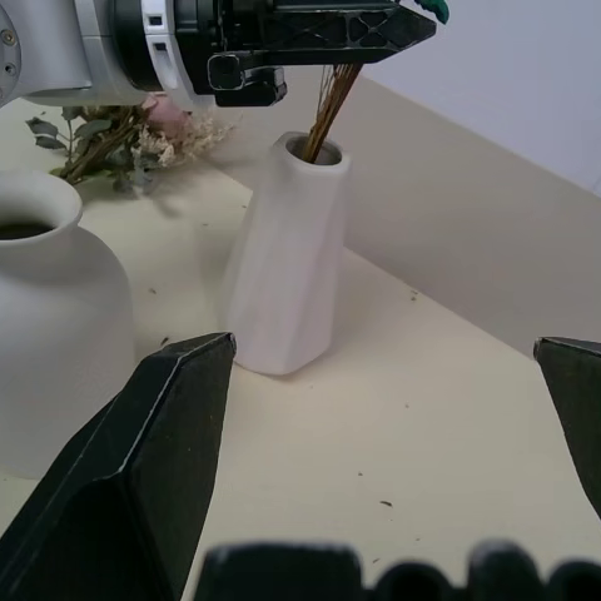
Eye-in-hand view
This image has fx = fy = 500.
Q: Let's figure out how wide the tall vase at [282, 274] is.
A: 62mm
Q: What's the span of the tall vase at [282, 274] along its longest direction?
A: 153mm
